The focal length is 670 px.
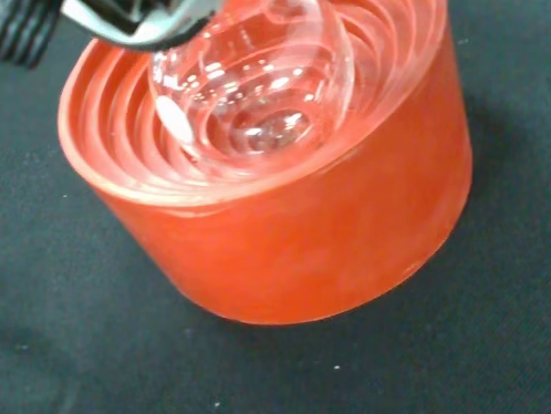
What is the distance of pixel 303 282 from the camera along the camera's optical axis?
151 mm

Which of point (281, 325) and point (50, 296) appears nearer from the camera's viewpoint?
point (281, 325)

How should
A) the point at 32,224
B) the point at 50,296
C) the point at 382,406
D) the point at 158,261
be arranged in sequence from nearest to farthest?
the point at 382,406 → the point at 158,261 → the point at 50,296 → the point at 32,224

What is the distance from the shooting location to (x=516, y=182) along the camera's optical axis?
17.0cm

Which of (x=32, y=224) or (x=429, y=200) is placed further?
(x=32, y=224)

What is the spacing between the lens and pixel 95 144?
160mm

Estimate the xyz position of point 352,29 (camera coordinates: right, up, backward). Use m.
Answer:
(0.019, 0.045, -0.171)

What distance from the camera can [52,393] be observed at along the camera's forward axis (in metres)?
0.176

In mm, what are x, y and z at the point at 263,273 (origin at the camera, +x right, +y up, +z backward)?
(-3, -15, -148)

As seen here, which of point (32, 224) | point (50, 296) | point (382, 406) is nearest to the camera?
point (382, 406)

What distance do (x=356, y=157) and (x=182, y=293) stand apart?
7.5 centimetres

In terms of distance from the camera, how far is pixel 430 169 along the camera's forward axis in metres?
0.147

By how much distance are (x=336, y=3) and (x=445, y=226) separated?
0.063 m

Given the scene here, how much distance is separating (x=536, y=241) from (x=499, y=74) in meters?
0.058

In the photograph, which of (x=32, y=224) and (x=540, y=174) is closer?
(x=540, y=174)

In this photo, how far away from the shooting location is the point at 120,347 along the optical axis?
0.178m

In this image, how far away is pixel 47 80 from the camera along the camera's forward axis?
0.274 m

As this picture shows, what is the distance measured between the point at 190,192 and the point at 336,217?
3.1 centimetres

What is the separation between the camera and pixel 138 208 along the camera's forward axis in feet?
0.458

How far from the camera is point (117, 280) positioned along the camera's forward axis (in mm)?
194

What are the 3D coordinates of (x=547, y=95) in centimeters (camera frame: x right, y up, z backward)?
(7.2, 3.0, -18.3)

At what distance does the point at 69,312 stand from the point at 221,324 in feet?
0.161

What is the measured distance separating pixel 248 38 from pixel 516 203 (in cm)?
7.5
